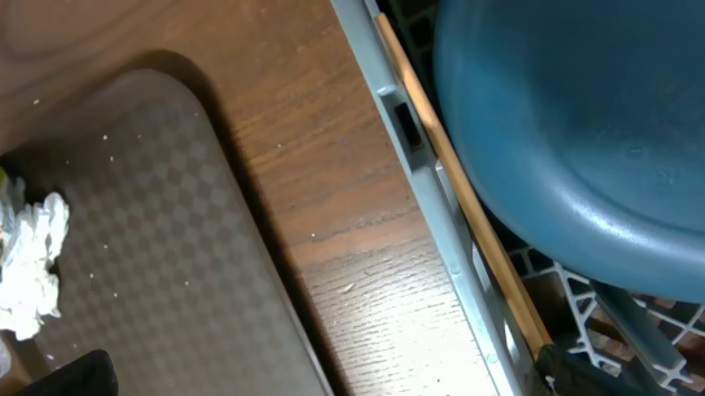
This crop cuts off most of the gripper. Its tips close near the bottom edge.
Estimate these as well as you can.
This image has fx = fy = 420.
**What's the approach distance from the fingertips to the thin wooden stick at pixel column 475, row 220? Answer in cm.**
Looks like 9.2 centimeters.

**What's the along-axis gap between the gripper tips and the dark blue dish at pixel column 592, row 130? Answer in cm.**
I'd say 6.4 centimeters.

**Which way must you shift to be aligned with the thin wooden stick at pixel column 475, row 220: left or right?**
Confirmed: right.

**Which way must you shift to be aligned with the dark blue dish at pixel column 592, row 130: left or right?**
Should be right.

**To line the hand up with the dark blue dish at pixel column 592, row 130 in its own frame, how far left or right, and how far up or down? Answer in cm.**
You'd move 8.8 centimeters right and 4.5 centimeters up.

